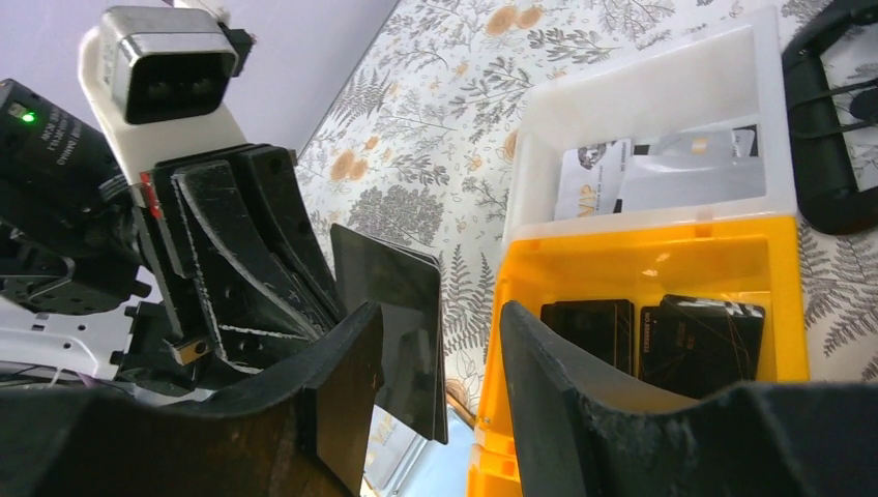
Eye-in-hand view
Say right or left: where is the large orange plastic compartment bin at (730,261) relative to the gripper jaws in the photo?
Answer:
right
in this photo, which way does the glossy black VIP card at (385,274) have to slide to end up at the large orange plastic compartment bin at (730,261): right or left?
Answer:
right
